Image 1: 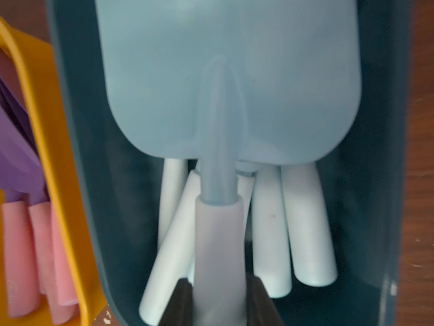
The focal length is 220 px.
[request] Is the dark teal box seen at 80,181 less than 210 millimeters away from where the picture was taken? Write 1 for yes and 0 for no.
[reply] 1
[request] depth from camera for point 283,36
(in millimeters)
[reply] Around 81 millimeters.
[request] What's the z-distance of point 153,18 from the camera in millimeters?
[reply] Around 84 millimeters.
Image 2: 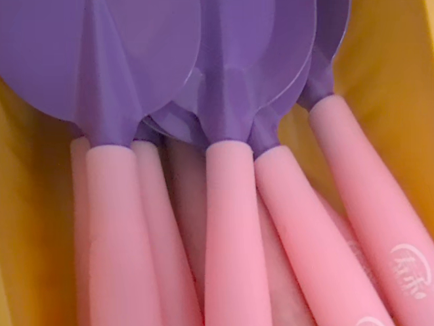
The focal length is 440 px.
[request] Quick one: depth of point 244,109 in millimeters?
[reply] Around 175 millimeters.
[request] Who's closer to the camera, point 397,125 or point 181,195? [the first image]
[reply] Point 397,125.
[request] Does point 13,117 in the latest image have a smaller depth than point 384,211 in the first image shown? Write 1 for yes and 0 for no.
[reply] 0
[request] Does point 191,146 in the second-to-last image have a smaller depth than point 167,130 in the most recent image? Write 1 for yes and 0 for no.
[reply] 1
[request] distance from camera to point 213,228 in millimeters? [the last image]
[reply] Around 159 millimeters.
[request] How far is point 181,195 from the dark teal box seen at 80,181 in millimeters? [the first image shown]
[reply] Around 63 millimeters.
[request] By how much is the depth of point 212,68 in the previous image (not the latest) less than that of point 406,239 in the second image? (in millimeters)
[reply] 75 millimeters.
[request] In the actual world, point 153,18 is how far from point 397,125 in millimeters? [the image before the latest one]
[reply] Around 105 millimeters.
